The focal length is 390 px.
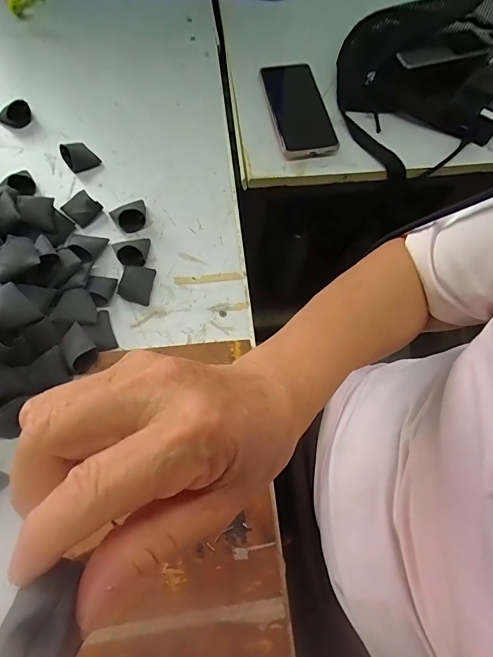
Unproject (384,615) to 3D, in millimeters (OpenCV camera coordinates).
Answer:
(104, 217, 295)

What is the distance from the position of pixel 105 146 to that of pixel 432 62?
42.6cm

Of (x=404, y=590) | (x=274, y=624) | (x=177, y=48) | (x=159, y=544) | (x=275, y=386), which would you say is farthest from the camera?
(x=177, y=48)

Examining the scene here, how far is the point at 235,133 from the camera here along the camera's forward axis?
20.33 inches

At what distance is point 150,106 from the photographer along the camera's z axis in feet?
1.732

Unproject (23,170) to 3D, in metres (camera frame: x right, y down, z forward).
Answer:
(-0.272, -0.193, 0.477)

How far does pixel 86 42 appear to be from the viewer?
0.579 meters

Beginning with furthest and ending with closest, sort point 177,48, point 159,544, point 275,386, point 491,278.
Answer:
point 177,48 > point 491,278 > point 275,386 > point 159,544

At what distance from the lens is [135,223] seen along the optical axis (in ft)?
1.477

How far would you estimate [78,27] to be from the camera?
0.588m

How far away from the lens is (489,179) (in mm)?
545

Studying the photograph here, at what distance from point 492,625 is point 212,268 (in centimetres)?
37.0

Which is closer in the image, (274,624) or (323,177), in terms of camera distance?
(274,624)

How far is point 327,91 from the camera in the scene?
52.8 cm

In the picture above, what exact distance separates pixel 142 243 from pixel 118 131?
0.185 m

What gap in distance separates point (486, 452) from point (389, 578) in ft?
0.469

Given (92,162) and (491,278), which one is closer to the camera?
(491,278)

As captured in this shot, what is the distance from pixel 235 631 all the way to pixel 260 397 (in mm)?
260

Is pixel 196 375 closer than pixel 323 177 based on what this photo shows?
Yes

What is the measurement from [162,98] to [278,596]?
1.948 feet

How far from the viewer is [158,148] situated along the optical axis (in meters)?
0.507

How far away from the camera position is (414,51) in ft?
1.582

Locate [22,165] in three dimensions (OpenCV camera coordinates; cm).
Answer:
(-27.9, -20.3, 48.7)
